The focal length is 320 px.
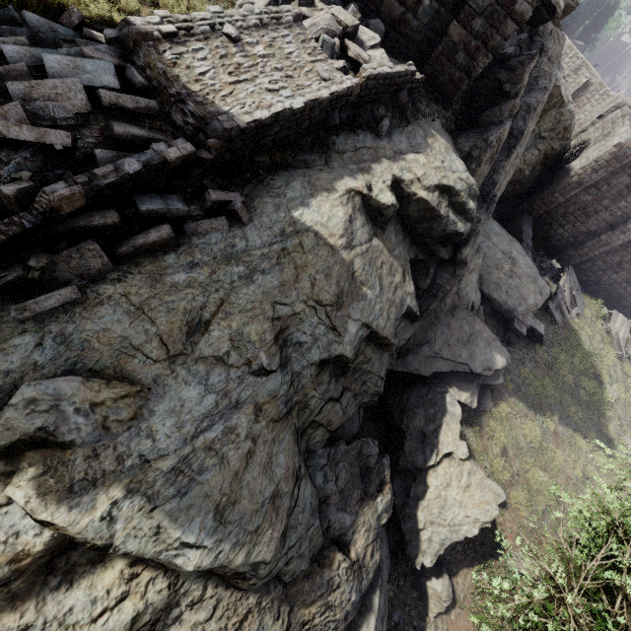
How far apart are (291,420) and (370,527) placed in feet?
10.8

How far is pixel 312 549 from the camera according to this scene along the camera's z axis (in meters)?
5.04

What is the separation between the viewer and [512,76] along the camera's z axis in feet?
31.5

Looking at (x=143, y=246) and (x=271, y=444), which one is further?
(x=271, y=444)

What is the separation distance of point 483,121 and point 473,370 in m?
8.56

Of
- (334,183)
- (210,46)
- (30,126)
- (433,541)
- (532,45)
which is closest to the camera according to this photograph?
(30,126)

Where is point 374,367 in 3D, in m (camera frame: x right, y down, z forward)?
(1.19, 1.05, 6.41)

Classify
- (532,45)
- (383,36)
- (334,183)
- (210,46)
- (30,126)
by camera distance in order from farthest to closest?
(532,45) > (383,36) > (334,183) > (210,46) > (30,126)

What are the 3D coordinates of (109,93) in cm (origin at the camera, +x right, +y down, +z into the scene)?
(-251, -271, 385)

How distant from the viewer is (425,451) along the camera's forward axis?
9.56 m

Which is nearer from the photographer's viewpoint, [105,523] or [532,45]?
[105,523]

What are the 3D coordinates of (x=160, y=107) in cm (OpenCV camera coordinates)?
(-216, -289, 439)

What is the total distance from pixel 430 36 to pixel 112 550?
469 inches

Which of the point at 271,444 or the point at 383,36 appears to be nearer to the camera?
the point at 271,444

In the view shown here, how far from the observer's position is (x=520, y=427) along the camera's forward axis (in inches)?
571

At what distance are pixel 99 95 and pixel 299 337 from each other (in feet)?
13.0

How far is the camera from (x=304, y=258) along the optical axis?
5074 millimetres

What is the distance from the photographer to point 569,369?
18.7 metres

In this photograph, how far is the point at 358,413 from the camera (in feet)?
23.6

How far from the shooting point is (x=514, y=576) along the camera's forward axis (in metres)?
4.08

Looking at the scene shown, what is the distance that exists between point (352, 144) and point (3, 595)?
8.21 metres

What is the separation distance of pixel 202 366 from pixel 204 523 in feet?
5.62

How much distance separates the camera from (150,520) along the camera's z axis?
126 inches
